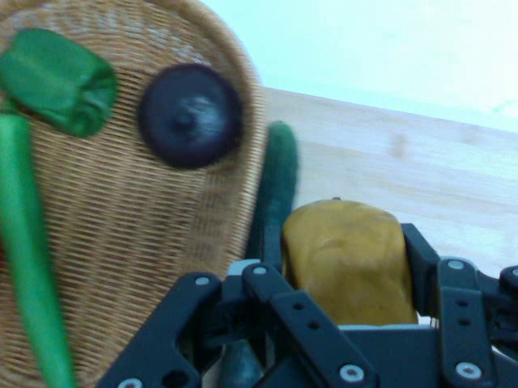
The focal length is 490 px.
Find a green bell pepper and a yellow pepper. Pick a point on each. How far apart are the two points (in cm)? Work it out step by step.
Green bell pepper: pixel (57, 81), depth ≈ 36.7 cm
Yellow pepper: pixel (350, 259), depth ≈ 16.3 cm
Difference across the image ≈ 20.9 cm
Depth difference = 36.7 - 16.3 = 20.4 cm
Total distance = sqrt(difference across the image^2 + depth difference^2) = sqrt(20.9^2 + 20.4^2) = 29.2 cm
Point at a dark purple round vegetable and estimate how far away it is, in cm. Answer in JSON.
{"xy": [189, 115], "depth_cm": 35.6}
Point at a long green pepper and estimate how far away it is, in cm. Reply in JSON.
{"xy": [28, 267], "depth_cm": 37.0}
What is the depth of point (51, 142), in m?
0.416
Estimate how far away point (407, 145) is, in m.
0.436
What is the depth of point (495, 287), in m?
0.139
